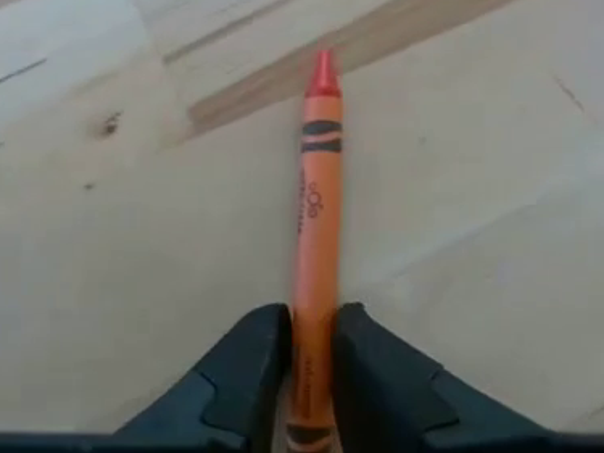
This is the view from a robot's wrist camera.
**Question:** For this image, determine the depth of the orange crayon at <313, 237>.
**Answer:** Around 3.2 in.

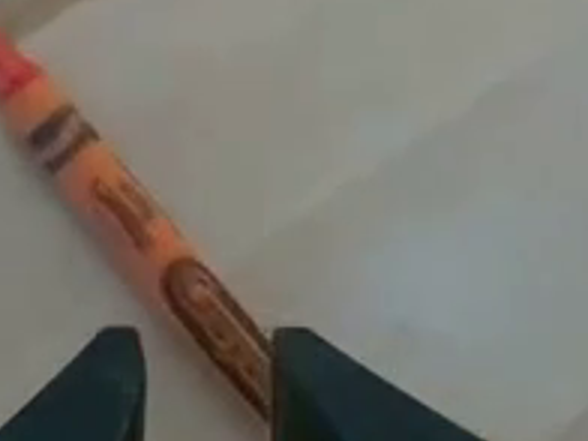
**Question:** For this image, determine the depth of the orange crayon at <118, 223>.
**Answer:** Around 5.3 in.

